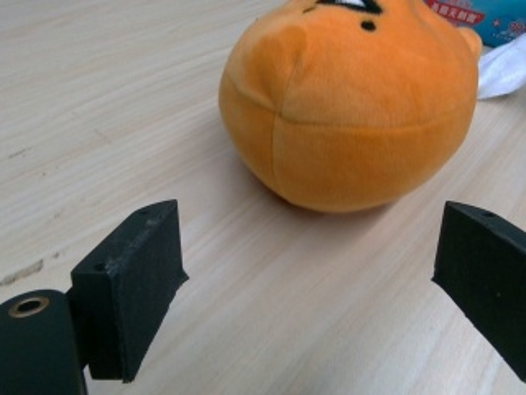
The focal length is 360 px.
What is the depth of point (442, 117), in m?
0.142
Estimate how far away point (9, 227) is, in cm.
17.7
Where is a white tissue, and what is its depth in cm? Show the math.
Position in the image: (512, 65)
Endpoints: (500, 46), (516, 89)
Size in pixels = sqrt((516 - 500)**2 + (89 - 46)**2) = 46 px
True size ~ 4.0 cm
Distance = focal length * true size / size in pixels = 360 * 4.0 / 46 = 31.3 cm
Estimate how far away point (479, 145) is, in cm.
26.3
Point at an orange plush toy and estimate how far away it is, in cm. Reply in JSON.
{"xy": [349, 84], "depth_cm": 12.9}
